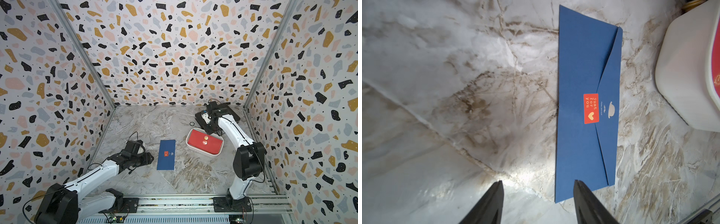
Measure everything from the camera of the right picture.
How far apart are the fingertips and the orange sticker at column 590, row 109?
Approximately 0.118 meters
